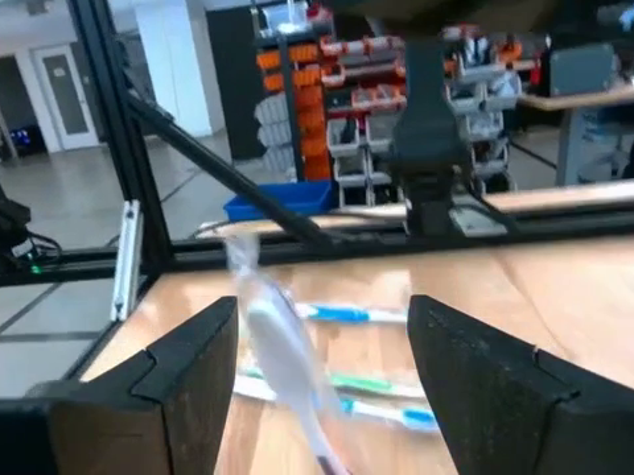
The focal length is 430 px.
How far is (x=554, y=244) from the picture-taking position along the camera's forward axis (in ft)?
1.702

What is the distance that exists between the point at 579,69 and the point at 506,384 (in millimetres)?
2171

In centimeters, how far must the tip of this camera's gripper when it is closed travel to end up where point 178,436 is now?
5.4

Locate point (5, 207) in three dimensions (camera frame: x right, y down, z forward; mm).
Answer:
(-431, -41, 553)

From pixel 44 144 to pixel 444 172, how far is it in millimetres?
5619

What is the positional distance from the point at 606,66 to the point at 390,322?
6.415ft

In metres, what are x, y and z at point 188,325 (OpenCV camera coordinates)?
(-0.026, 0.018, 0.084)

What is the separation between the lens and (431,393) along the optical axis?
0.095 m

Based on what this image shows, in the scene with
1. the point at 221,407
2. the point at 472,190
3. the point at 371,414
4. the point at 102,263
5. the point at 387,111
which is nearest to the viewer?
the point at 221,407

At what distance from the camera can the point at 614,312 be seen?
0.390 metres

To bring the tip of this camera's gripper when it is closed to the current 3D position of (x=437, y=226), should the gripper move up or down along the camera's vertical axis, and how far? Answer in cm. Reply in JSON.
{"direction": "up", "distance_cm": 3.3}

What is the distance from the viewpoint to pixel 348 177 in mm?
2153

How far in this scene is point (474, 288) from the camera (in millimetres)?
451

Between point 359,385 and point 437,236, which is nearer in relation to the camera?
point 359,385

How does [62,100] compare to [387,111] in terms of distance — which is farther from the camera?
[62,100]

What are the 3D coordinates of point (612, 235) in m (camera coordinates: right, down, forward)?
(0.337, -0.002, 0.516)

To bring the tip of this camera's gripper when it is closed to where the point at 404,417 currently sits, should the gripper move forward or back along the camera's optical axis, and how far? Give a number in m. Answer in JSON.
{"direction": "forward", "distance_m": 0.190}

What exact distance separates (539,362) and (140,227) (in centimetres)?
51.8

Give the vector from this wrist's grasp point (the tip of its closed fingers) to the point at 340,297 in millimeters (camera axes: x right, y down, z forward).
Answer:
(23, 46, 353)

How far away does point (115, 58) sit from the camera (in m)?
0.460

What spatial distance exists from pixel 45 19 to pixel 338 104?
419.0cm

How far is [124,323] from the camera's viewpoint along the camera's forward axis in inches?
18.10

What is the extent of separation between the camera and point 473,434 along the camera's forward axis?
0.079 meters

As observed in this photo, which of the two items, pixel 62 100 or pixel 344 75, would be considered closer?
pixel 344 75

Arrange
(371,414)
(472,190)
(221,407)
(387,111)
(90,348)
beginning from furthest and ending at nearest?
(387,111), (472,190), (90,348), (371,414), (221,407)

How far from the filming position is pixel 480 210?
0.544 m

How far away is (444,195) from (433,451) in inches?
12.66
